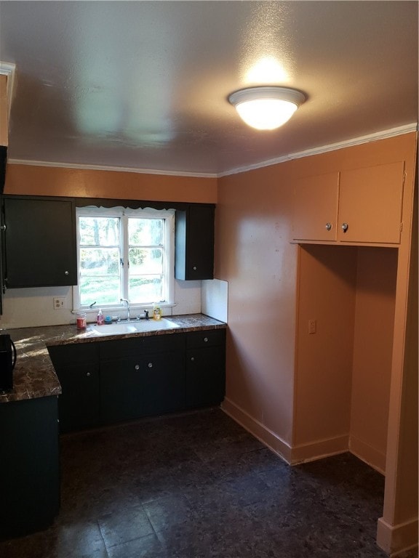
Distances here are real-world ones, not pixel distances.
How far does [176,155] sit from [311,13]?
2.24m

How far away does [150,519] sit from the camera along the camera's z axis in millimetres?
2766

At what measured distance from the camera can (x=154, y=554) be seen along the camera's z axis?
97.0 inches

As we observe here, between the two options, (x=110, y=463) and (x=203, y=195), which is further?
(x=203, y=195)

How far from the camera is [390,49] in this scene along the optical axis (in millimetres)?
1406

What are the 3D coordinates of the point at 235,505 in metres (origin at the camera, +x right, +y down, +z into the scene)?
(0.18, 1.54, 2.93)

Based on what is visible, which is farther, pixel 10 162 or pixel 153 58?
pixel 10 162

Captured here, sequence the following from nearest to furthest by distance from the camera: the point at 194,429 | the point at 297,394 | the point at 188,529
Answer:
the point at 188,529 < the point at 297,394 < the point at 194,429

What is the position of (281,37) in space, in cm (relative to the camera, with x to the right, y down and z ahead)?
(22, -74, 132)

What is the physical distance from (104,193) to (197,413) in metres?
2.35

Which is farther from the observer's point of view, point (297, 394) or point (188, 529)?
point (297, 394)

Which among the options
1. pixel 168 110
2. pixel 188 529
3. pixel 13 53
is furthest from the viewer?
pixel 188 529

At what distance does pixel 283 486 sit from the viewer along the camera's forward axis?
314cm

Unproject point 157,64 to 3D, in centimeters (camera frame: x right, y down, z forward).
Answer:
(-19, -77, 154)

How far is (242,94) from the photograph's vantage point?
71.8 inches

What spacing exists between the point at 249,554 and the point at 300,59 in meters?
2.56

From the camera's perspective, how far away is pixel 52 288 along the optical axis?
13.3ft

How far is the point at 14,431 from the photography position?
250cm

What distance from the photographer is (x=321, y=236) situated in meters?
3.00

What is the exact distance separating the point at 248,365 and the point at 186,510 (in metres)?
1.45

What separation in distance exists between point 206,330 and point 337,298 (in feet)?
4.48

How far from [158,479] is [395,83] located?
2.95 meters

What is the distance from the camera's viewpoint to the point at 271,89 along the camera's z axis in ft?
5.82
